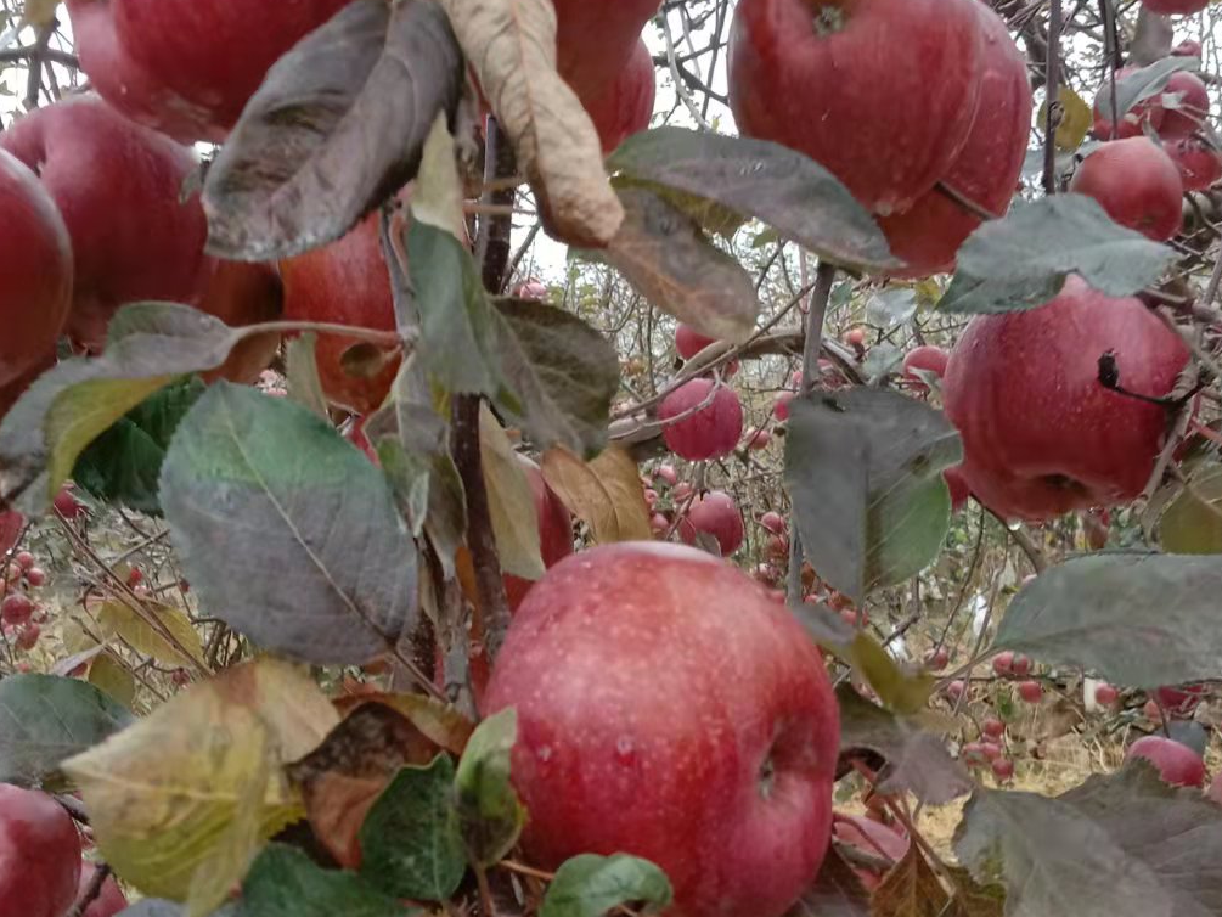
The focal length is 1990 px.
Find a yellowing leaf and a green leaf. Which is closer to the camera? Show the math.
Yellowing leaf: at (203, 778), depth ≈ 34.8 cm
Green leaf: at (1164, 615), depth ≈ 48.7 cm
Depths: 34.8 < 48.7
Answer: yellowing leaf
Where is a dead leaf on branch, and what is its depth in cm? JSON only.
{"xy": [511, 43], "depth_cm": 37.5}
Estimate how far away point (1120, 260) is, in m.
0.53
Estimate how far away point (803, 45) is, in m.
0.57
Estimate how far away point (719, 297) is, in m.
0.43
